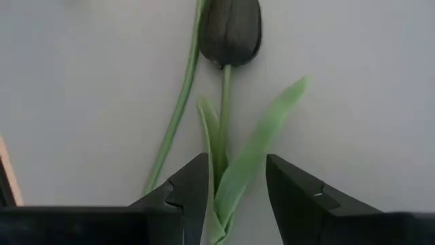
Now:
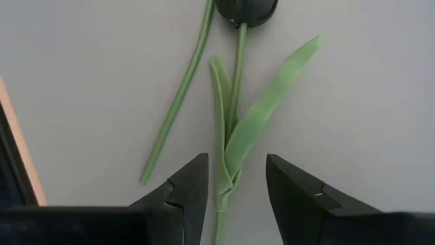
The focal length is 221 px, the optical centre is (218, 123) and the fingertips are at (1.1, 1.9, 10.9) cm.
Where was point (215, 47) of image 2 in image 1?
[201, 87]
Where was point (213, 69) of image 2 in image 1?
[201, 112]
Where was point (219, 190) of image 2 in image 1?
[211, 239]
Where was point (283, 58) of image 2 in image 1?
[272, 96]
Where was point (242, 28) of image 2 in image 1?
[227, 69]
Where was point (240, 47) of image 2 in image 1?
[225, 88]
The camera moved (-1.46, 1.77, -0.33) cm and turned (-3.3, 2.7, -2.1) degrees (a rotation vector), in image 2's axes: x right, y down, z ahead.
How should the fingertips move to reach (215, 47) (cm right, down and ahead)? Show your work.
In image 1: (201, 87)
Lens distortion: small
With the camera's turn undone = (201, 87) rotated by (3.3, -2.7, 2.1) degrees = (192, 73)
Parallax in y = 73 - 47 = 26 px
Pixels from centre = 73 - 123 = -50 px
Depth = (focal length × move down - pixels from centre × move ahead) / parallax = (221 × 1.77 - (-50) × (-0.33)) / 26 = (391.17 - 16.5) / 26 = 374.67 / 26 = 14.4 cm
Right of the camera = (x - centre x) × depth / focal length = (215 - 218) × 14.4 / 221 = -0.2 cm
Down from the camera = (y - centre y) × depth / focal length = (47 - 123) × 14.4 / 221 = -5.0 cm
Offset = (right, down, depth) - fingertips = (-0.2, -5.0, 14.4) - (1.1, 1.9, 10.9) = (-1.3, -6.9, 3.5) cm
Between the fingers? no
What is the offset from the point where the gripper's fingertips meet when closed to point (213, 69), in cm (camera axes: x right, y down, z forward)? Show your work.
In image 1: (201, 112)
Lens distortion: small
With the camera's turn undone = (201, 112) rotated by (3.3, -2.7, 2.1) degrees = (191, 98)
Parallax in y = 98 - 69 = 29 px
Pixels from centre = 98 - 123 = -25 px
Depth = (focal length × move down - pixels from centre × move ahead) / parallax = (221 × 1.77 - (-25) × (-0.33)) / 29 = (391.17 - 8.25) / 29 = 382.92 / 29 = 13.2 cm
Right of the camera = (x - centre x) × depth / focal length = (213 - 218) × 13.2 / 221 = -0.3 cm
Down from the camera = (y - centre y) × depth / focal length = (69 - 123) × 13.2 / 221 = -3.2 cm
Offset = (right, down, depth) - fingertips = (-0.3, -3.2, 13.2) - (1.1, 1.9, 10.9) = (-1.4, -5.1, 2.3) cm
Between the fingers? no
